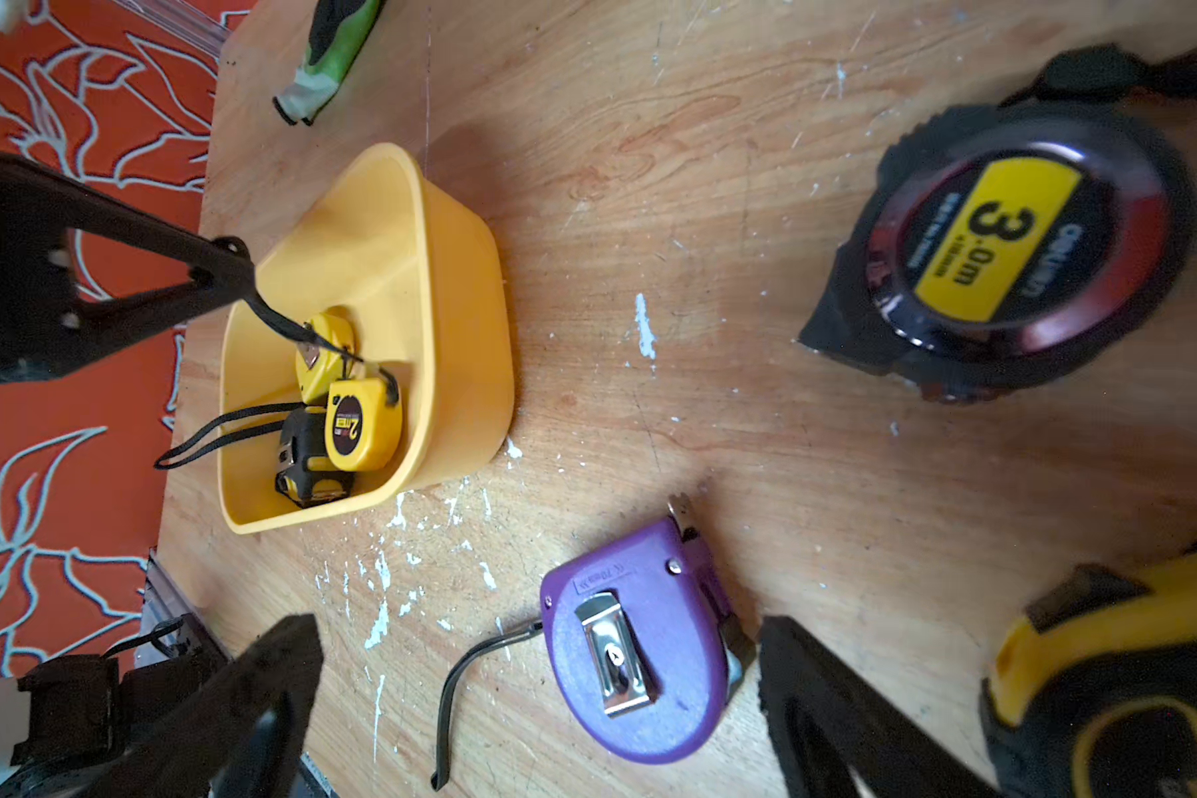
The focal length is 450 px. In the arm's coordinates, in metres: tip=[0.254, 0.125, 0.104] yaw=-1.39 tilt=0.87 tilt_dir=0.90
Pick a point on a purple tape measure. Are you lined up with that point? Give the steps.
Purple tape measure: pixel (630, 649)
Spot straight below the gripper: (670, 583)
Gap right in the image ~ -0.014 m
Gap up in the image ~ -0.021 m
Image right, in the arm's axes = (cos(yaw), sin(yaw)) = (cos(-1.39), sin(-1.39)) = (0.180, -0.984)
Image up, in the arm's axes = (-sin(yaw), cos(yaw)) = (0.984, 0.180)
Move = gap right * image right + gap up * image up = -0.014 * (0.180, -0.984) + (-0.021) * (0.984, 0.180) = (-0.023, 0.010) m
New position = tip + move = (0.254, 0.125) + (-0.023, 0.010) = (0.231, 0.135) m
Length of the move = sqrt((-0.023)**2 + 0.010**2) = 0.025 m
Lined up (within 0.02 m)? 0.025 >= 0.02, so no
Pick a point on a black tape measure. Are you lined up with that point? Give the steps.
Black tape measure: pixel (299, 449)
Spot straight below the gripper: (670, 583)
Gap right in the image ~ -0.253 m
Gap up in the image ~ 0.043 m
Image right, in the arm's axes = (cos(yaw), sin(yaw)) = (cos(-1.39), sin(-1.39)) = (0.180, -0.984)
Image up, in the arm's axes = (-sin(yaw), cos(yaw)) = (0.984, 0.180)
Move = gap right * image right + gap up * image up = -0.253 * (0.180, -0.984) + 0.043 * (0.984, 0.180) = (-0.003, 0.257) m
New position = tip + move = (0.254, 0.125) + (-0.003, 0.257) = (0.251, 0.382) m
Length of the move = sqrt((-0.003)**2 + 0.257**2) = 0.257 m
Lined up (within 0.02 m)? 0.257 >= 0.02, so no
